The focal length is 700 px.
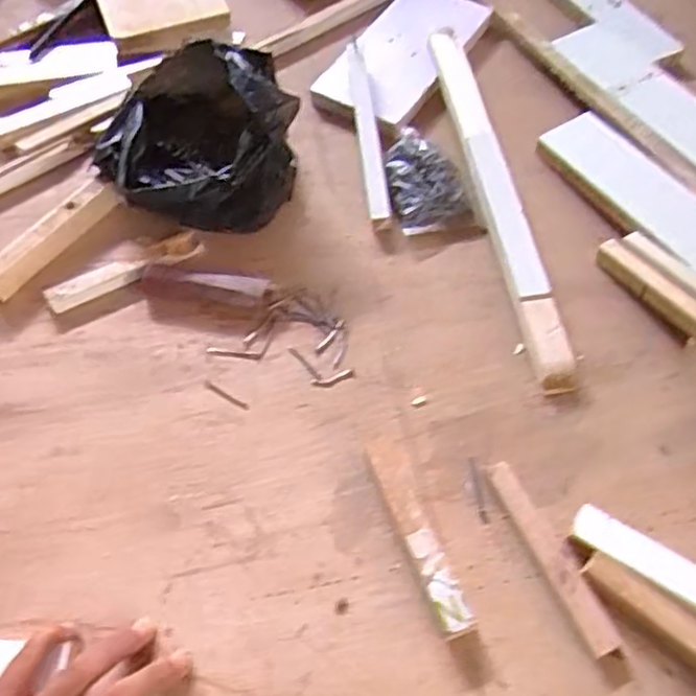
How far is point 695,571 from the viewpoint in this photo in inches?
18.01

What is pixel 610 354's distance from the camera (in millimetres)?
552

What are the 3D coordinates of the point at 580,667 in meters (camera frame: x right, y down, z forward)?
(0.146, 0.200, 0.439)

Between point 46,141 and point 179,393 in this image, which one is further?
point 46,141

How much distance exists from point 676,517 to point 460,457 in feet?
0.50

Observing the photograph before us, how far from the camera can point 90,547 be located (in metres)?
0.48

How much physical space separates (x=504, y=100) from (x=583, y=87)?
0.07 m

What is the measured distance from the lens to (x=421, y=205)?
2.000ft

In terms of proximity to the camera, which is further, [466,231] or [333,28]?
[333,28]

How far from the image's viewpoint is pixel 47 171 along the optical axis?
2.096 feet

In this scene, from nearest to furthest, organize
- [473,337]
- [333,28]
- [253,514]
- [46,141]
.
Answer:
[253,514]
[473,337]
[46,141]
[333,28]

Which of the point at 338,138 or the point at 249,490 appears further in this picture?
the point at 338,138

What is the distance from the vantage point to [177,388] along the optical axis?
1.777 feet

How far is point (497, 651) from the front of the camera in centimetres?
44.7

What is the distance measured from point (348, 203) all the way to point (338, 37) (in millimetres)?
228

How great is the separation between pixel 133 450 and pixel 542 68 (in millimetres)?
521

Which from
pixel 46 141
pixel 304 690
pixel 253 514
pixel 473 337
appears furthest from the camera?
pixel 46 141

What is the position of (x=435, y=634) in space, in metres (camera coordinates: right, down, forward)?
(0.056, 0.185, 0.451)

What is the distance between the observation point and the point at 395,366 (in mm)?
549

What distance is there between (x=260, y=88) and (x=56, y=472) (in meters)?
0.33

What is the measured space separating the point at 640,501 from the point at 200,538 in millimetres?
310

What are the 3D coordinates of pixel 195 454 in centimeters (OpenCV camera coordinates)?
(-11.2, 7.8, 51.6)

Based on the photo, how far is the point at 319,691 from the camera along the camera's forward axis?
435 millimetres
